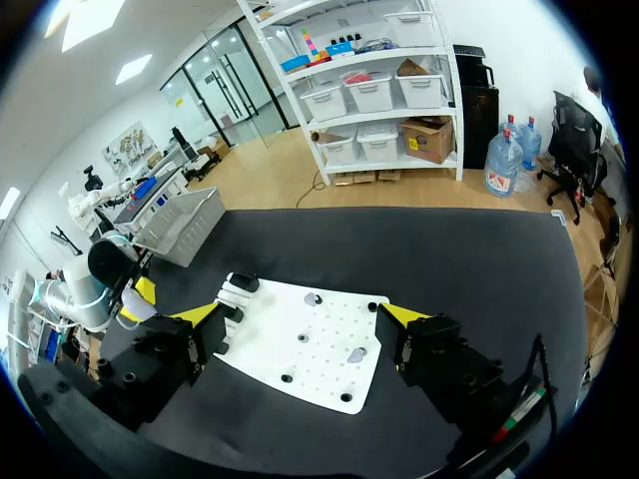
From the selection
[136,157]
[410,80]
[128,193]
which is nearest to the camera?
[410,80]

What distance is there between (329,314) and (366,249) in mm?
120

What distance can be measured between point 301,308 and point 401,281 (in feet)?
0.487

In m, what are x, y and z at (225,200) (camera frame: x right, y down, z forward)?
(-0.975, -0.387, 2.365)

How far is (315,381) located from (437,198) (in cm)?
145.4

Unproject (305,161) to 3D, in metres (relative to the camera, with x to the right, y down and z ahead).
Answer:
(-0.025, -0.800, 2.274)

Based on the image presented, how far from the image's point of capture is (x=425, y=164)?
132.8 cm

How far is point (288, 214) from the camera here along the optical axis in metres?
0.468

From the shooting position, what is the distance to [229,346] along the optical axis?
283 mm

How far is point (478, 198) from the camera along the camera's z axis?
1114 mm

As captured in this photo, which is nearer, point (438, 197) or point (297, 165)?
point (438, 197)

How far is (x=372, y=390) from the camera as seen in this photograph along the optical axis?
185 mm

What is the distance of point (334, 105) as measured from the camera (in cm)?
124.7

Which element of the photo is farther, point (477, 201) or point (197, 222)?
point (477, 201)

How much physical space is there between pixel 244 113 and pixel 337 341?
4.141m

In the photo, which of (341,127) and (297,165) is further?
(297,165)

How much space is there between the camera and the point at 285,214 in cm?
47.2

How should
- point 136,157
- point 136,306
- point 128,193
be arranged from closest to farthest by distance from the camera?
point 136,306, point 128,193, point 136,157

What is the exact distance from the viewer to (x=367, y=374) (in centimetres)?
19.7

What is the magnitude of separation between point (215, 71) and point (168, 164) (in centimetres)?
192.2

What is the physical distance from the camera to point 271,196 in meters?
2.026

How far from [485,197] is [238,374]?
167.7cm

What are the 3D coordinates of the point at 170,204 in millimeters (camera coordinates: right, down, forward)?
(-536, -112, 698)
